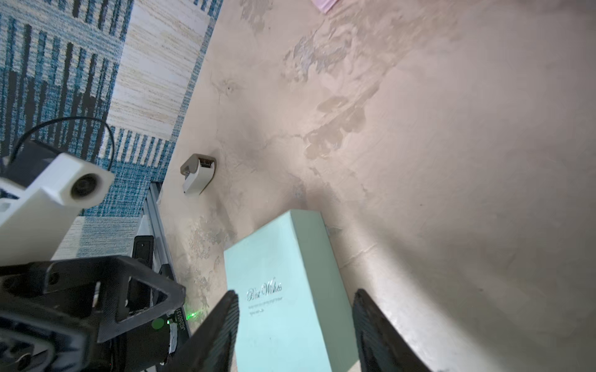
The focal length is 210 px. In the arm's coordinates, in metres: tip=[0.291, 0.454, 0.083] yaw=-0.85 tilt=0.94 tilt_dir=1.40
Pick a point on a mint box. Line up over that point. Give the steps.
Mint box: pixel (282, 272)
Spot straight below the gripper: (356, 281)
Offset right in the image ≈ -0.038 m
Offset up in the image ≈ 0.005 m
Image right, in the arm's axes = (cos(yaw), sin(yaw)) = (cos(-0.85), sin(-0.85)) = (0.660, -0.751)
Image up, in the arm's axes = (-sin(yaw), cos(yaw)) = (0.751, 0.660)
Move = offset right · image right + offset up · image up = -0.038 · (0.660, -0.751) + 0.005 · (0.751, 0.660) = (-0.021, 0.032) m
New position = tip + move = (0.291, 0.454) + (-0.021, 0.032) = (0.270, 0.486) m
Length of the move = √((-0.021)² + 0.032²) = 0.038 m
Lined up already (within 0.02 m)? 0.038 ≥ 0.02, so no
